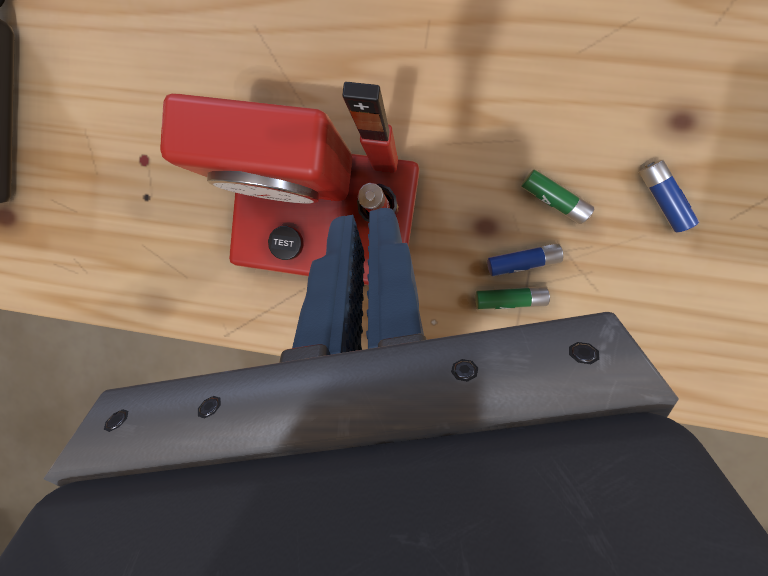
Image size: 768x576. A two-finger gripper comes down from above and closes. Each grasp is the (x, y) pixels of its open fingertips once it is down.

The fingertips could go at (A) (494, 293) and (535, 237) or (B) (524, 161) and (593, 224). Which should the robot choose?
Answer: B

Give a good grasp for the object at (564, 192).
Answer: [[538, 220], [569, 176]]

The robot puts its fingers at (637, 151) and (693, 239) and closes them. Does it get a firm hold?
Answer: Yes

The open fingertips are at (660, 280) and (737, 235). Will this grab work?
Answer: No

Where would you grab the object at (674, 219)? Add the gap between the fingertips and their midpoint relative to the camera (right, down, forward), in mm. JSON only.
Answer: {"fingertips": [[638, 211], [687, 182]], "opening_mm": 35, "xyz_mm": [191, -62, 237]}

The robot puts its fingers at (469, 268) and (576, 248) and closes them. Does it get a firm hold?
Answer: Yes

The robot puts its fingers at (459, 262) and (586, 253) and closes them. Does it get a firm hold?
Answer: Yes

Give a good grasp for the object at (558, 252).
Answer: [[474, 264], [570, 253]]

